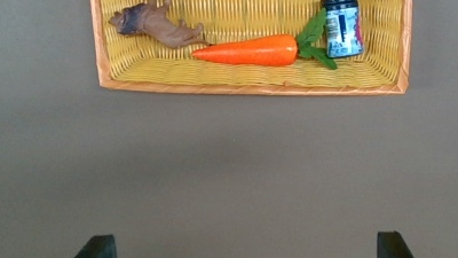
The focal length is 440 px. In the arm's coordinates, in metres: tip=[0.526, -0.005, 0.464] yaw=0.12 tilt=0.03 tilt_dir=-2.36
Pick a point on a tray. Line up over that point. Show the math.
Tray: at (252, 86)
Going straight down, the gripper lands at: (274, 81)
Gap right in the picture ≈ -0.028 m
Gap up in the picture ≈ -0.005 m
Picture right, in the arm's axes = (cos(yaw), sin(yaw)) = (cos(0.12), sin(0.12)) = (0.993, 0.120)
Picture up, in the arm's axes = (-sin(yaw), cos(yaw)) = (-0.120, 0.993)
Move = gap right · picture right + gap up · picture up = -0.028 · (0.993, 0.120) + (-0.005) · (-0.120, 0.993) = (-0.027, -0.008) m
Target = tip + move = (0.526, -0.005) + (-0.027, -0.008) = (0.499, -0.013) m
Distance to move = √((-0.027)² + (-0.008)²) = 0.028 m
Lined up before the move (within 0.02 m)? 0.028 ≥ 0.02, so no
